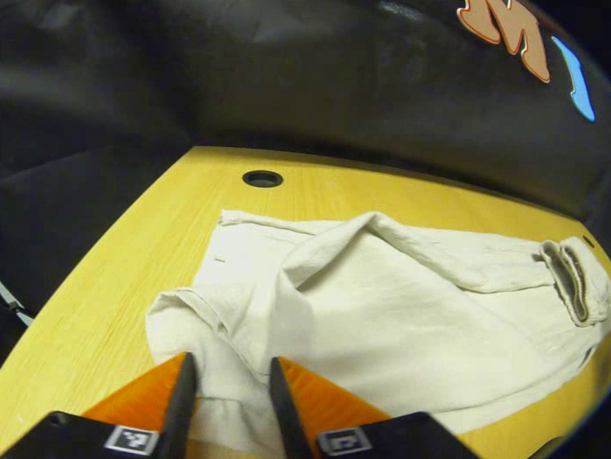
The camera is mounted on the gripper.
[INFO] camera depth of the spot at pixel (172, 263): 19 centimeters.
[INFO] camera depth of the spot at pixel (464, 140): 41 centimeters.
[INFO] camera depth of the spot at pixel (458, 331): 15 centimeters.
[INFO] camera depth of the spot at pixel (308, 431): 7 centimeters.
